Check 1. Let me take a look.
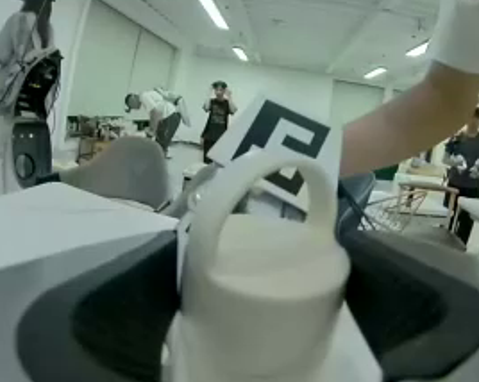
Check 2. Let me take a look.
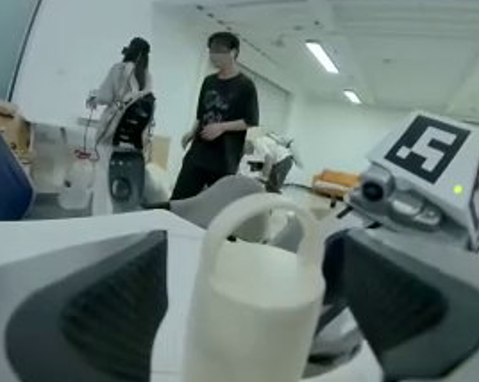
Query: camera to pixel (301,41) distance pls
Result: Approx. 367 centimeters.
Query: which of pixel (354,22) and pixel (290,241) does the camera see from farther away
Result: Pixel (354,22).
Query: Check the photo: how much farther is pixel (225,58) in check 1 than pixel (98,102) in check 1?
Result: Approx. 157 centimeters.
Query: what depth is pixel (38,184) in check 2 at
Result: Approx. 226 centimeters.
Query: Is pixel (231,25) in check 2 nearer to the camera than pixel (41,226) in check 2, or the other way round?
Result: Pixel (41,226) in check 2.
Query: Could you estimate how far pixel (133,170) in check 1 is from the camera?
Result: Approx. 113 centimeters.
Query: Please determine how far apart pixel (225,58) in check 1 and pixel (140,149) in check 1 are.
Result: Approx. 525 centimeters.
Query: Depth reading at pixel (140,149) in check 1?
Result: Approx. 112 centimeters.
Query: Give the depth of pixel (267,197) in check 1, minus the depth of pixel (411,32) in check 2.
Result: -230 centimeters.
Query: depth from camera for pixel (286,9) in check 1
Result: Approx. 326 centimeters.
